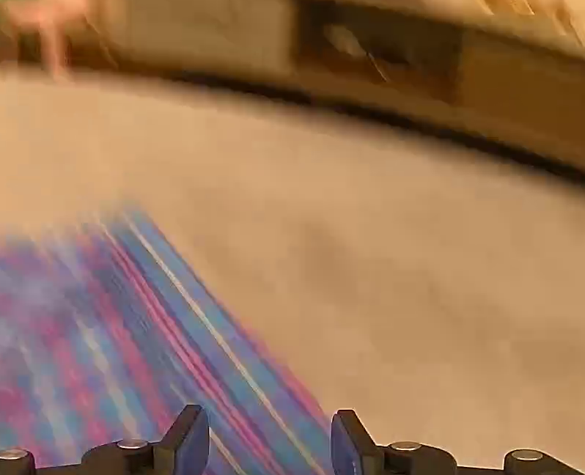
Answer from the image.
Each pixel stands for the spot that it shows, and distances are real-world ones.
Give an estimate of the distance between the point at (174,165) and the point at (488,122).
Answer: 1.21 m
The point at (279,28) is how far from the point at (530,145)?
Answer: 0.78 m
between the point at (322,273) and the point at (462,77) which is further from camera
Answer: the point at (462,77)
